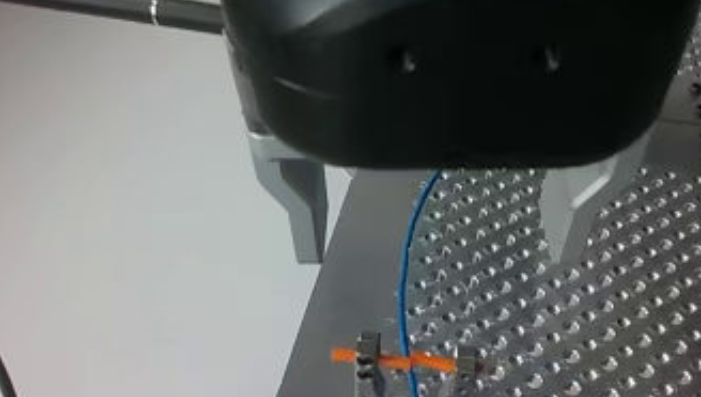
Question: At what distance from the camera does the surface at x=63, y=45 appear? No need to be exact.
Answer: 66 in

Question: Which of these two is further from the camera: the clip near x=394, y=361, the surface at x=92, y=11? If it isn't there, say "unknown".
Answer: the surface at x=92, y=11

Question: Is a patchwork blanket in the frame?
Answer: no

